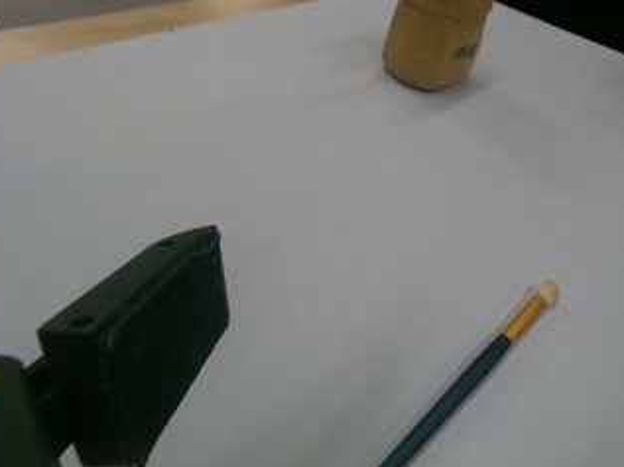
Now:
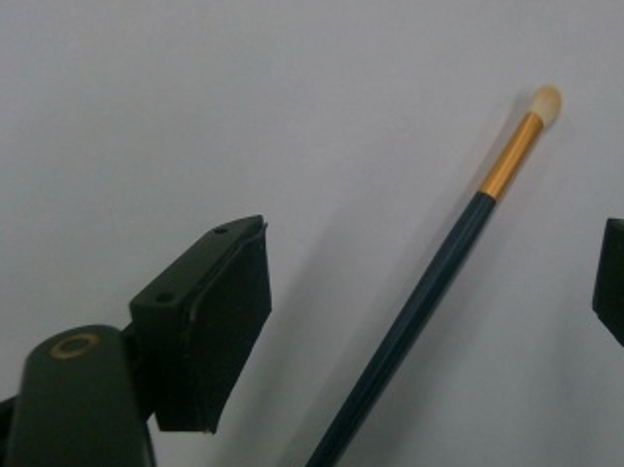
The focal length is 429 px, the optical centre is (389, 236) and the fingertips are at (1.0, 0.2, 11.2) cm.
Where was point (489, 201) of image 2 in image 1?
[506, 342]
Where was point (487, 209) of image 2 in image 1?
[504, 348]
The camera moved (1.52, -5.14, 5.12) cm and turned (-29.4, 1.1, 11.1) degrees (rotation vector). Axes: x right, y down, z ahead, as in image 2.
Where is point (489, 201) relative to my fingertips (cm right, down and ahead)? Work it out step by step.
Same point in image 1: (506, 342)
Lens distortion: small
Without the rotation = (506, 342) rotated by (29.4, -1.1, -11.1) degrees = (496, 94)
Parallax in y = 94 - 201 = -107 px
Pixels from centre = 94 - 236 = -142 px
Depth = (focal length × move down - pixels from centre × move ahead) / parallax = (429 × (-5.14) - (-142) × 5.12) / (-107) = (-2205.06 - (-727.04)) / (-107) = -1478.02 / (-107) = 13.8 cm
Right of the camera = (x - centre x) × depth / focal length = (489 - 389) × 13.8 / 429 = 3.2 cm
Down from the camera = (y - centre y) × depth / focal length = (201 - 236) × 13.8 / 429 = -1.1 cm
Offset = (right, down, depth) - fingertips = (3.2, -1.1, 13.8) - (1.0, 0.2, 11.2) = (2.2, -1.3, 2.6) cm
If I closed now, would that point be between the fingertips? no
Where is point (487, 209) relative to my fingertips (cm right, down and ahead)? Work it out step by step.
Same point in image 1: (504, 348)
Lens distortion: small
Without the rotation = (504, 348) rotated by (29.4, -1.1, -11.1) degrees = (494, 100)
Parallax in y = 100 - 209 = -109 px
Pixels from centre = 100 - 236 = -136 px
Depth = (focal length × move down - pixels from centre × move ahead) / parallax = (429 × (-5.14) - (-136) × 5.12) / (-109) = (-2205.06 - (-696.32)) / (-109) = -1508.74 / (-109) = 13.8 cm
Right of the camera = (x - centre x) × depth / focal length = (487 - 389) × 13.8 / 429 = 3.2 cm
Down from the camera = (y - centre y) × depth / focal length = (209 - 236) × 13.8 / 429 = -0.9 cm
Offset = (right, down, depth) - fingertips = (3.2, -0.9, 13.8) - (1.0, 0.2, 11.2) = (2.2, -1.1, 2.6) cm
If I closed now, would that point be between the fingertips? no
